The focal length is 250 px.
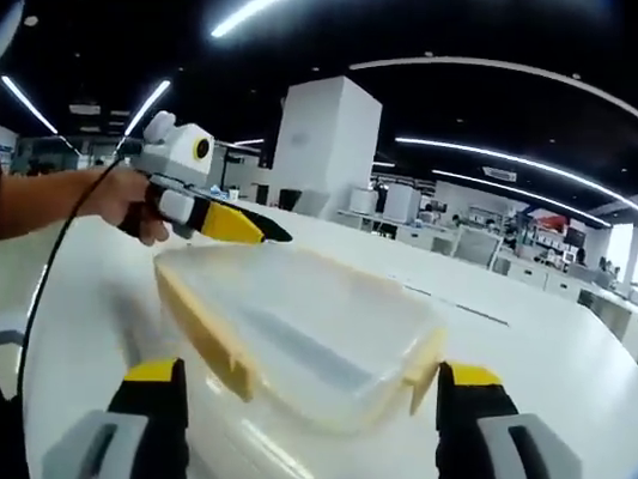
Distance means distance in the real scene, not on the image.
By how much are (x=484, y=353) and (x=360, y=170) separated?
342.2 centimetres

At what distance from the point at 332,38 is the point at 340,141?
4.389ft

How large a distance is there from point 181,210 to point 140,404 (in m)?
0.158

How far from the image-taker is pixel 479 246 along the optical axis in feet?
5.979

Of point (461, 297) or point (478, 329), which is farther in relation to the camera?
point (461, 297)

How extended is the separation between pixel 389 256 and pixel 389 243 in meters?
0.261

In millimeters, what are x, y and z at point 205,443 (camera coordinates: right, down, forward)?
(-65, 116, 98)

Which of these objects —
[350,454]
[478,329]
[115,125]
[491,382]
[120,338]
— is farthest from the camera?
[115,125]

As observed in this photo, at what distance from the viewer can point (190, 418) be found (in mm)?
113

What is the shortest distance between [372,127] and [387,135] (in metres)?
1.483

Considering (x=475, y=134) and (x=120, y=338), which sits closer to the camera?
(x=120, y=338)

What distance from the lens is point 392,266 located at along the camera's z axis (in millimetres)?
607

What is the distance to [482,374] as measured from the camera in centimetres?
7.7

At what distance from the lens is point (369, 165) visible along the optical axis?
3.585 m

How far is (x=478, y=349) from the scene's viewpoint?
0.254m

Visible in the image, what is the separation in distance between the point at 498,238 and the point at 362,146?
2271mm

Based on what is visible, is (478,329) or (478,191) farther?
(478,191)

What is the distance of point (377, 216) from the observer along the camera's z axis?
2.706m

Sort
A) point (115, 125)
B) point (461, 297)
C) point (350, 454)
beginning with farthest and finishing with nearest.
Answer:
point (115, 125)
point (461, 297)
point (350, 454)

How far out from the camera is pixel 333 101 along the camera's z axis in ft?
9.605

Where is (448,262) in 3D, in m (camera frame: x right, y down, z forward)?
(0.463, 0.078, 0.820)

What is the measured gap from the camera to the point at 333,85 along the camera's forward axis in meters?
2.919

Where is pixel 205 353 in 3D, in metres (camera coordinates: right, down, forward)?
(-0.053, 0.052, 0.100)
